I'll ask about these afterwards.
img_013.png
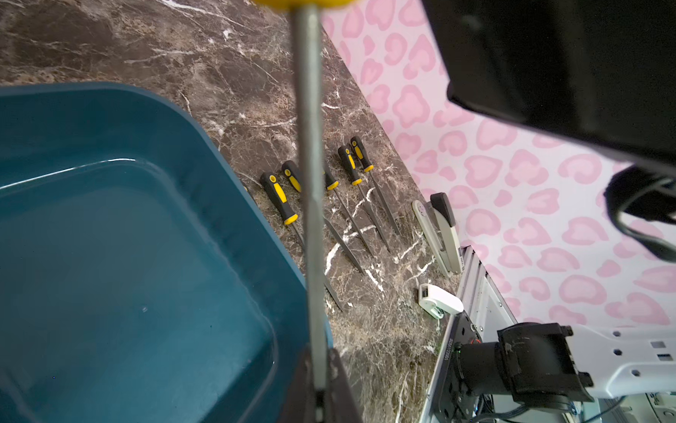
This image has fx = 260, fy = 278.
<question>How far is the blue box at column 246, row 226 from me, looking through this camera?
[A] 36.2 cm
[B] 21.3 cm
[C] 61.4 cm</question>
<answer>B</answer>
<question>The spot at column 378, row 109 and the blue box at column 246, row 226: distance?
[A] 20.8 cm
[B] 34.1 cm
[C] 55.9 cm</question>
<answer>C</answer>
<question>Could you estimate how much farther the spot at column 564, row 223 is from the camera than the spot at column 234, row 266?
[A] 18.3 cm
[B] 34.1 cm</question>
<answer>B</answer>
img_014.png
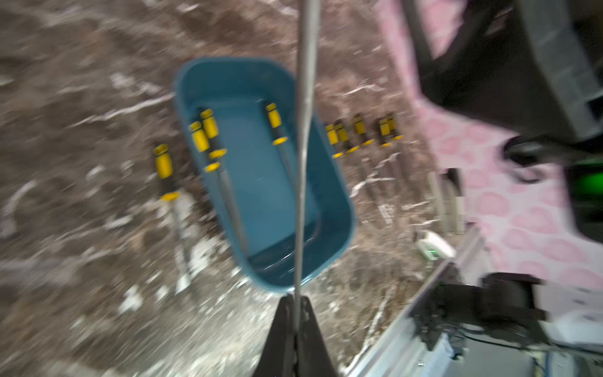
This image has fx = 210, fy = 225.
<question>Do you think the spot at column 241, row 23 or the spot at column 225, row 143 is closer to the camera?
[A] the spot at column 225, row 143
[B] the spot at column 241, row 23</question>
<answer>A</answer>
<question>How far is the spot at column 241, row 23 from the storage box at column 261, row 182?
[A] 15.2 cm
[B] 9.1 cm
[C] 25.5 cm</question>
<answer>C</answer>
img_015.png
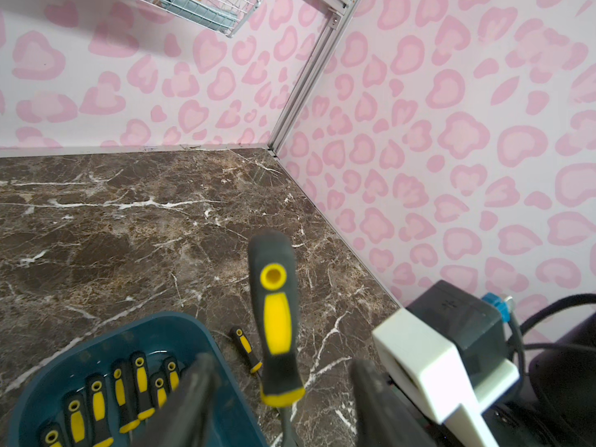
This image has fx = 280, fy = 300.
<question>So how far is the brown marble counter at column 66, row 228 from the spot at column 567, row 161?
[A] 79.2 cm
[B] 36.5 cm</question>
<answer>A</answer>
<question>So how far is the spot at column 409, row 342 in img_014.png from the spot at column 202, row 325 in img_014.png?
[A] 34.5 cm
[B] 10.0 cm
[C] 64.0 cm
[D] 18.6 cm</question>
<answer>A</answer>
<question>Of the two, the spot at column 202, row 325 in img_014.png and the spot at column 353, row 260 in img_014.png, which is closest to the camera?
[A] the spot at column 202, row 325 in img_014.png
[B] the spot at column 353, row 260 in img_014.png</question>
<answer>A</answer>
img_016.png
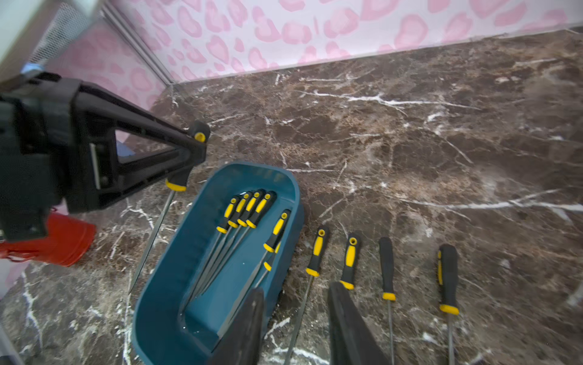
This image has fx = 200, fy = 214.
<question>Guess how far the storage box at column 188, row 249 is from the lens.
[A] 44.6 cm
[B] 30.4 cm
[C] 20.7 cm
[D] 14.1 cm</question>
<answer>B</answer>
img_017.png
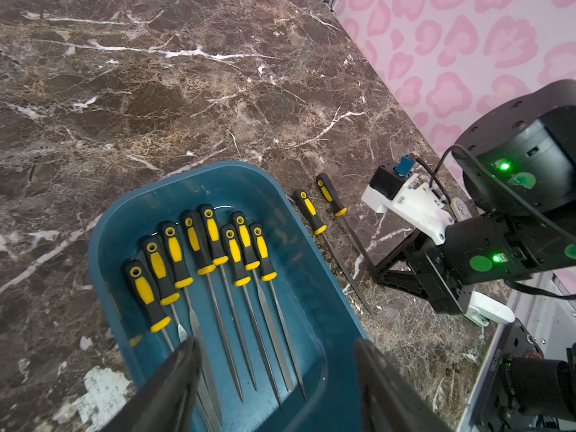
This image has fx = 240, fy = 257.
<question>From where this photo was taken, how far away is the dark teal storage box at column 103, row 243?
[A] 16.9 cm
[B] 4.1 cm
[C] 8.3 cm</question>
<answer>A</answer>
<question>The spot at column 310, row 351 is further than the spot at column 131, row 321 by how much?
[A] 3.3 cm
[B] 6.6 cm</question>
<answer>B</answer>
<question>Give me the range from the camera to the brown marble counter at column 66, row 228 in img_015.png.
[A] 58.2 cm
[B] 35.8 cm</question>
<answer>B</answer>
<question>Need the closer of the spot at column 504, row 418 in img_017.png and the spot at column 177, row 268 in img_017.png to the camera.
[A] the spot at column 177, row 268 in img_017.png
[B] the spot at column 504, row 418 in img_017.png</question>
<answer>A</answer>
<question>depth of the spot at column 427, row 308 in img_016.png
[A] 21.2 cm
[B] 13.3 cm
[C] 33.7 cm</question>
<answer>A</answer>
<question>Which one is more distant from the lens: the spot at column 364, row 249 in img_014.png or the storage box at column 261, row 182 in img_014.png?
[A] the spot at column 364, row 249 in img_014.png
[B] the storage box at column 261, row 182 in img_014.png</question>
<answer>A</answer>
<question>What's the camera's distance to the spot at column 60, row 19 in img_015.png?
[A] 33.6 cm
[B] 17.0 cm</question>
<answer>A</answer>
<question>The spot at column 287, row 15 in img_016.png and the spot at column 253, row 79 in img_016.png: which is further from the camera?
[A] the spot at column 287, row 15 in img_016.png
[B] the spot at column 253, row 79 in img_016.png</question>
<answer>B</answer>
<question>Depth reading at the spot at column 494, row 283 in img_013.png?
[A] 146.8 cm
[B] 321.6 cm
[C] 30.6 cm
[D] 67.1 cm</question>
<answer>D</answer>
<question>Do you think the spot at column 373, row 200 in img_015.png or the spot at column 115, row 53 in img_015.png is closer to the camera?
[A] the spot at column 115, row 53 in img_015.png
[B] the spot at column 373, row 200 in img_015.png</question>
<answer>A</answer>
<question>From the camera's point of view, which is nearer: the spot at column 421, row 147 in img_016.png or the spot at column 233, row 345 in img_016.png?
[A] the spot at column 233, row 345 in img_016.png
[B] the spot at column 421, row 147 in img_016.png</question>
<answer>A</answer>
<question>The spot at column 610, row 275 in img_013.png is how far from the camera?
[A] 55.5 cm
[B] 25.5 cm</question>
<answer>A</answer>
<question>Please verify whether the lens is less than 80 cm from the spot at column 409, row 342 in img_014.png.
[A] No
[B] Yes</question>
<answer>B</answer>
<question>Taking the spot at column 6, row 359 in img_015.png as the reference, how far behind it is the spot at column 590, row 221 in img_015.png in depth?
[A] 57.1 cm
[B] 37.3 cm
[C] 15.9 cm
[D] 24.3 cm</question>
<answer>D</answer>
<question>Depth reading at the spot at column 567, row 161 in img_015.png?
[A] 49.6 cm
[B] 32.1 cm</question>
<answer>A</answer>
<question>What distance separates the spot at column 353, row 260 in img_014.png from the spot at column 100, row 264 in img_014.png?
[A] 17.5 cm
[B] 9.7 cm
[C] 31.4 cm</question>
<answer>C</answer>
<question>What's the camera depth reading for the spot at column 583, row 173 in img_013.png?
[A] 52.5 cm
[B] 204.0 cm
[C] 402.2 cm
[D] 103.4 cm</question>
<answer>A</answer>
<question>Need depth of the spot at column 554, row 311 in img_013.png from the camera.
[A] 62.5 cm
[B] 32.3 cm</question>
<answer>A</answer>
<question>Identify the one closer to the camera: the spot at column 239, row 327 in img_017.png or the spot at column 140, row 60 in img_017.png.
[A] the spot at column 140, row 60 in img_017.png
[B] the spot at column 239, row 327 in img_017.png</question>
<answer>B</answer>
